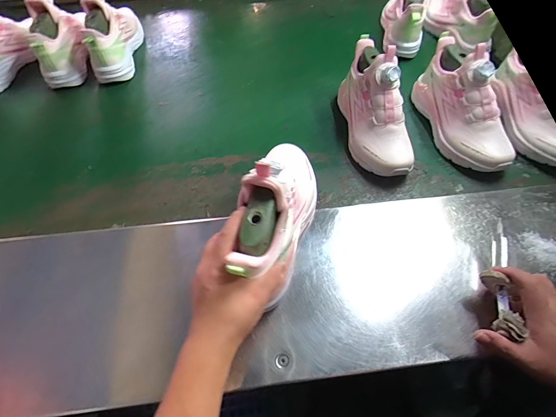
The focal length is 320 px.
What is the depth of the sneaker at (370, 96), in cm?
57.8
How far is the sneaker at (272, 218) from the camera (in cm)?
41.5
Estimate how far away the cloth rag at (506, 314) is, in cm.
38.5
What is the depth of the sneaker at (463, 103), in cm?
57.6
